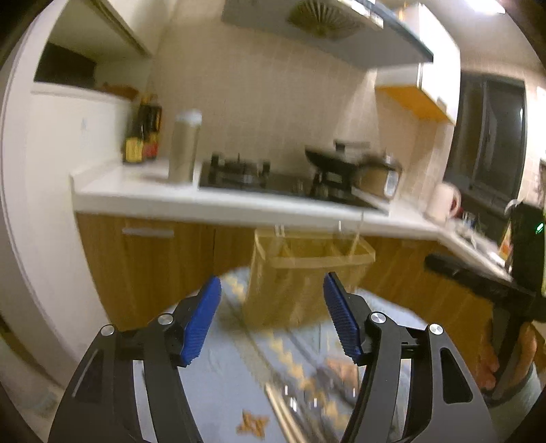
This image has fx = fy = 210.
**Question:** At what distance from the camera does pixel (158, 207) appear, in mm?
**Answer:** ~426 mm

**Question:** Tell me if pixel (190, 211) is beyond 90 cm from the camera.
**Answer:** no

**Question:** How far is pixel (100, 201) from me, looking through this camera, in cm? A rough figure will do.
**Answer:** ~37 cm

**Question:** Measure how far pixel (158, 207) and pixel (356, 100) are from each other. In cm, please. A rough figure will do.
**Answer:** ~119 cm

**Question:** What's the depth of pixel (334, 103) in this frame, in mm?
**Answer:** ~993 mm

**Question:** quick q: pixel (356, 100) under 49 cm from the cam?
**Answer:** no

